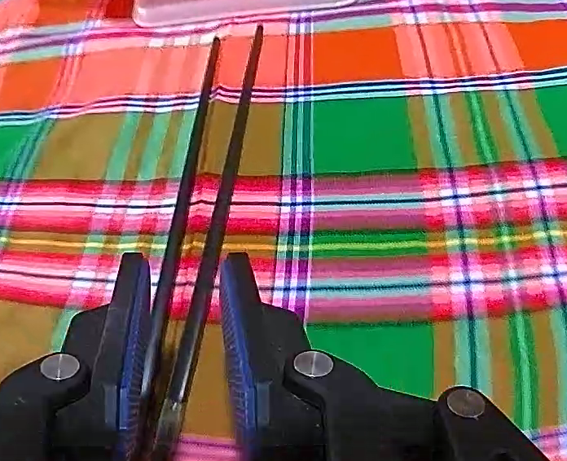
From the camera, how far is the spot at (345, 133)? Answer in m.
Maybe 0.221 m.

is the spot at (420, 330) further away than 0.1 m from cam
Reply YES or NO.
YES

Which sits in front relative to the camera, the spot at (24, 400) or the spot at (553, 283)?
Going with the spot at (24, 400).

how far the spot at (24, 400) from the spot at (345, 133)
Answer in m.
Best guess: 0.181 m.

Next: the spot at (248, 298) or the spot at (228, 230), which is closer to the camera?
The spot at (248, 298) is nearer the lens.

